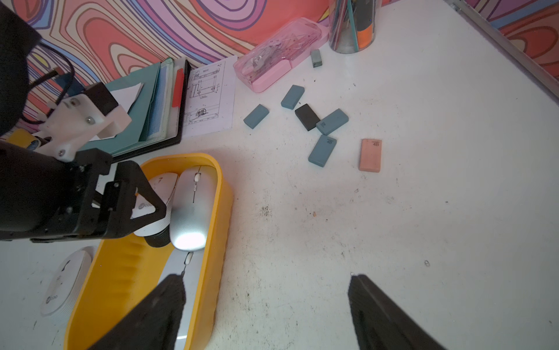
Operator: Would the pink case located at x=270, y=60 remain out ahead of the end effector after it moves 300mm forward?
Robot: yes
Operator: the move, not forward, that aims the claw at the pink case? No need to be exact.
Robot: 3mm to the left / 105mm up
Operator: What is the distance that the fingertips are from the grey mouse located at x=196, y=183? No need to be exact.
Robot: ~205mm
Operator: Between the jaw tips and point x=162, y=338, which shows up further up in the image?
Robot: the jaw tips
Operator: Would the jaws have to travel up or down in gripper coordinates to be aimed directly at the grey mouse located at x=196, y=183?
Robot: down
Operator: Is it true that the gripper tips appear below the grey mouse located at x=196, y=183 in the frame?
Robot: yes
